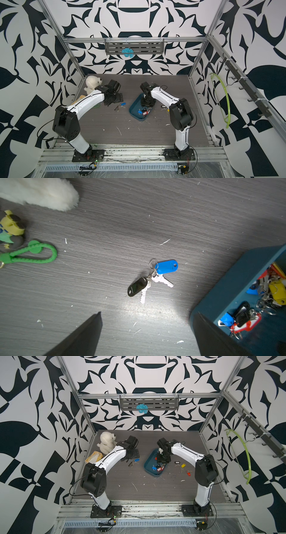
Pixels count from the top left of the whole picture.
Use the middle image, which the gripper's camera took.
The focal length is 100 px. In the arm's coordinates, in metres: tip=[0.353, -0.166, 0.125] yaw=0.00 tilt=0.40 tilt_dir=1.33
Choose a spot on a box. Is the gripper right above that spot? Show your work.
Box: pixel (232, 282)
Spot straight below the gripper: (140, 288)
Error right in the picture ≈ 0.169 m
Error up in the picture ≈ 0.010 m
Picture right, in the arm's axes = (cos(yaw), sin(yaw)) = (cos(0.00), sin(0.00)) = (1.000, 0.000)
Picture up, in the arm's axes = (-sin(yaw), cos(yaw)) = (0.000, 1.000)
Move = error right × picture right + error up × picture up = 0.169 × (1.000, 0.000) + 0.010 × (0.000, 1.000) = (0.169, 0.010) m
New position = tip + move = (0.353, -0.166) + (0.169, 0.010) = (0.522, -0.156) m
Distance to move = √(0.169² + 0.010²) = 0.169 m
Lined up (within 0.02 m)? 0.169 ≥ 0.02, so no
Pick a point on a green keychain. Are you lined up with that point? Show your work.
Green keychain: pixel (30, 255)
Spot straight below the gripper: (140, 288)
Error right in the picture ≈ -0.200 m
Error up in the picture ≈ 0.058 m
Picture right, in the arm's axes = (cos(yaw), sin(yaw)) = (cos(0.00), sin(0.00)) = (1.000, 0.000)
Picture up, in the arm's axes = (-sin(yaw), cos(yaw)) = (0.000, 1.000)
Move = error right × picture right + error up × picture up = -0.200 × (1.000, 0.000) + 0.058 × (0.000, 1.000) = (-0.200, 0.058) m
New position = tip + move = (0.353, -0.166) + (-0.200, 0.058) = (0.153, -0.108) m
Distance to move = √((-0.200)² + 0.058²) = 0.208 m
Lined up (within 0.02 m)? 0.208 ≥ 0.02, so no
